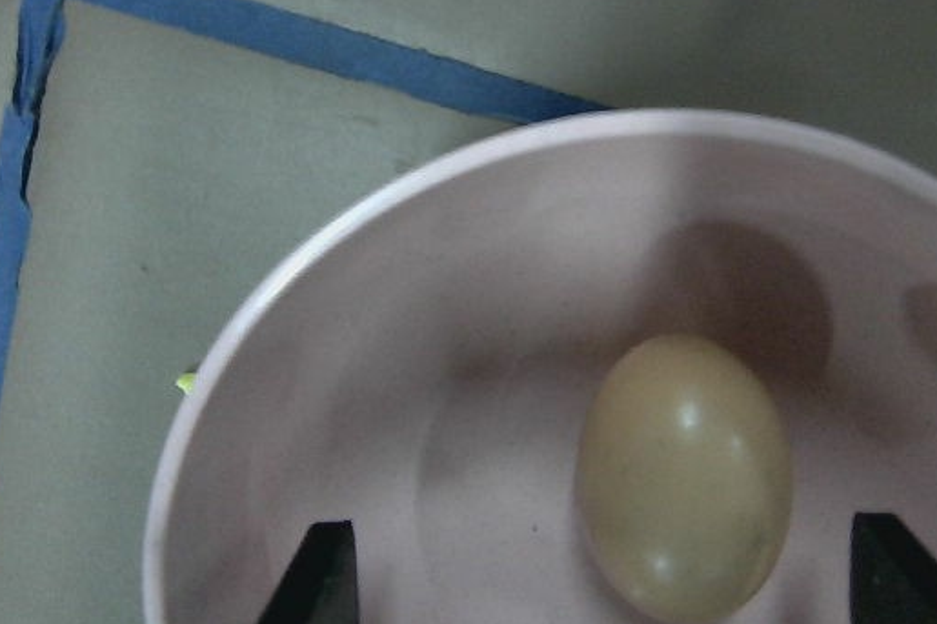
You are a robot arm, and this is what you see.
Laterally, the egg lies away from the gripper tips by 16mm to the right.
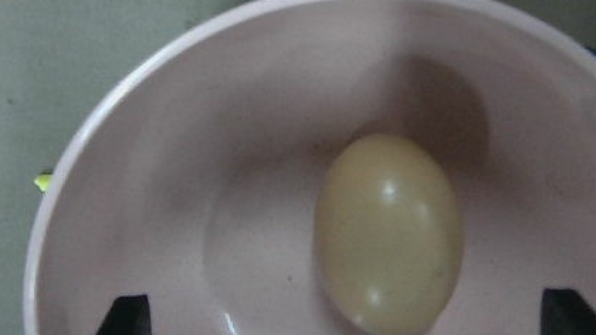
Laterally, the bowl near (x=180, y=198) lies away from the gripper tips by 46mm to the left.
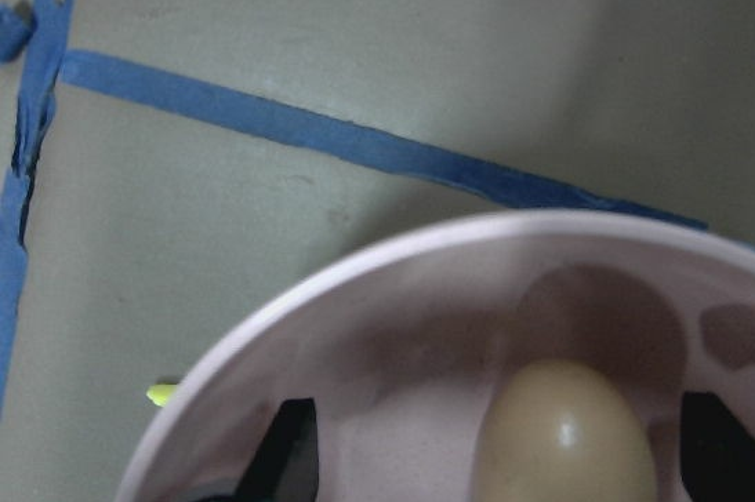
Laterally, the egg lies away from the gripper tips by 14mm to the right.
